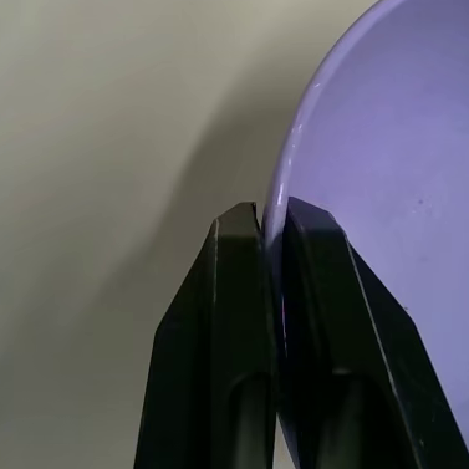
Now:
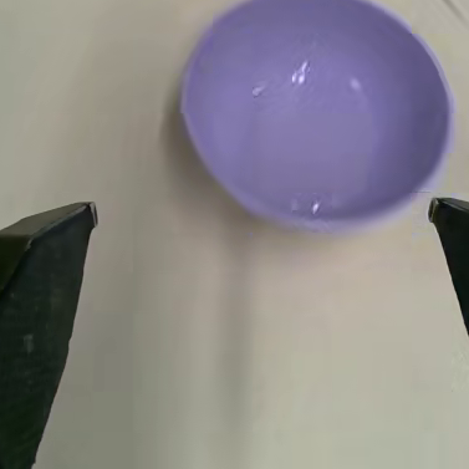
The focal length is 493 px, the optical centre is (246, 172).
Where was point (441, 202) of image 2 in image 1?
on the gripper
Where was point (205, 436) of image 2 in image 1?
out of view
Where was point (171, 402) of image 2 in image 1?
out of view
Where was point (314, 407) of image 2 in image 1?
out of view
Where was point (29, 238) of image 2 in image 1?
on the gripper
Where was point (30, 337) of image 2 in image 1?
on the gripper
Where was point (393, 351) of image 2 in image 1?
out of view
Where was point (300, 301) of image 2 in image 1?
out of view
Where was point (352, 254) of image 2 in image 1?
out of view
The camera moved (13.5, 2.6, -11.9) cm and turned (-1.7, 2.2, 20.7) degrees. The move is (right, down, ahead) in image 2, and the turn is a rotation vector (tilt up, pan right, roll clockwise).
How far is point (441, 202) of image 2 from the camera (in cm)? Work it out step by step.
Match in image 1: it moves with the camera, so can't triangulate
Depth by eye: about 10.2 cm
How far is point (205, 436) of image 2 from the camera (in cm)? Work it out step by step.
Match in image 1: out of view, so can't triangulate
Depth by eye: about 21.4 cm
